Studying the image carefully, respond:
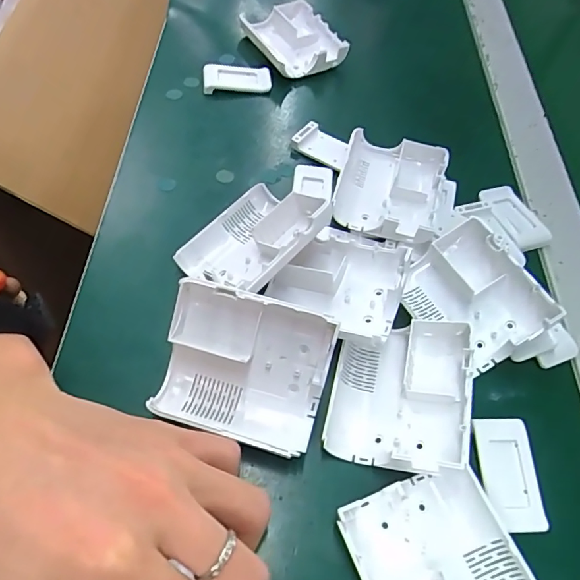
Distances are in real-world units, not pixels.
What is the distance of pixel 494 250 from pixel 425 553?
172mm

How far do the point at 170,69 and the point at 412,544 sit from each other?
391 mm

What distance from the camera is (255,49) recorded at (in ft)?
1.428

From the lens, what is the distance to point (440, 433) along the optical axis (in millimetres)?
244

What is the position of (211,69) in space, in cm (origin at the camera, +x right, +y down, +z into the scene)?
(-6.6, -18.4, 40.7)

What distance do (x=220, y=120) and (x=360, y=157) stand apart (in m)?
0.119

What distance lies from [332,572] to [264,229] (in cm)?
18.1

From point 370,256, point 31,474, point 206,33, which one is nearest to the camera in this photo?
point 31,474

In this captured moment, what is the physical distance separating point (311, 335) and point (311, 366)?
0.016 metres

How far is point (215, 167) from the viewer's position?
357 millimetres

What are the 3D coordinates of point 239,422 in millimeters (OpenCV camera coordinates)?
(-25, 65, 239)

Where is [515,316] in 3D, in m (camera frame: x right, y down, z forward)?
(0.132, 0.016, 0.286)

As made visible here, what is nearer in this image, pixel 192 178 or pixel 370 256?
pixel 370 256

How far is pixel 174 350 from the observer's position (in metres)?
0.244

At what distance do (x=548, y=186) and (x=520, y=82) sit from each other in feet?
0.656

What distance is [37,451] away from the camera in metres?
0.168

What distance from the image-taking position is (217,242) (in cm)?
31.0

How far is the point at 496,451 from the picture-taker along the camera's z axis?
0.255 m

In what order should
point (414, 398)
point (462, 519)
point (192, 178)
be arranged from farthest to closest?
point (192, 178), point (414, 398), point (462, 519)

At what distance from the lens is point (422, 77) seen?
1.541 ft

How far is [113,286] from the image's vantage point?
0.297 metres

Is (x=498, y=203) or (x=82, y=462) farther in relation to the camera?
(x=498, y=203)

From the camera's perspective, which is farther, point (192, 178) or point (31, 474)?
point (192, 178)
